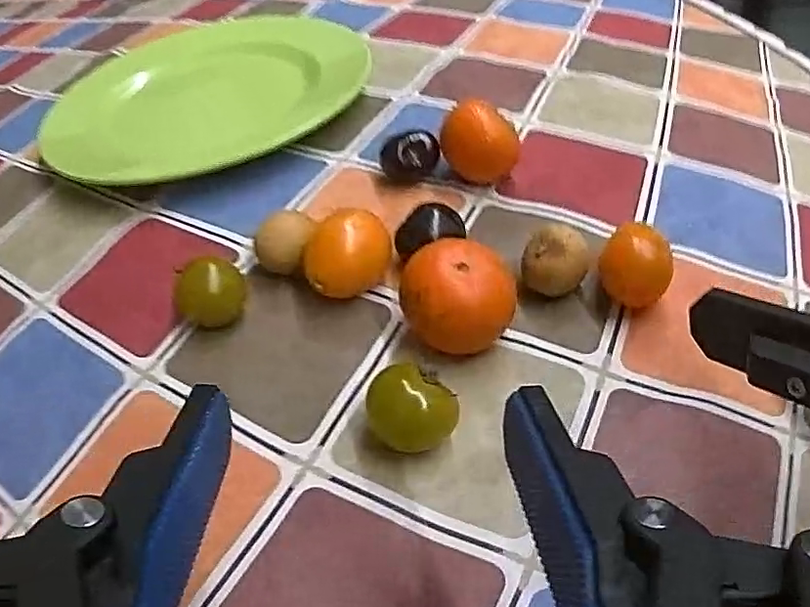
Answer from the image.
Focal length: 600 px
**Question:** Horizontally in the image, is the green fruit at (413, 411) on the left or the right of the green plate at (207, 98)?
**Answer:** right

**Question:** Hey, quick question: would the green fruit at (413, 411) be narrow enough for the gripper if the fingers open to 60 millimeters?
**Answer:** yes

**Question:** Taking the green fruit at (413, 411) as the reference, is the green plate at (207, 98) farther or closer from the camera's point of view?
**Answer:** farther

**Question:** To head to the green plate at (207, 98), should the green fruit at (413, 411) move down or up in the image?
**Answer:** up

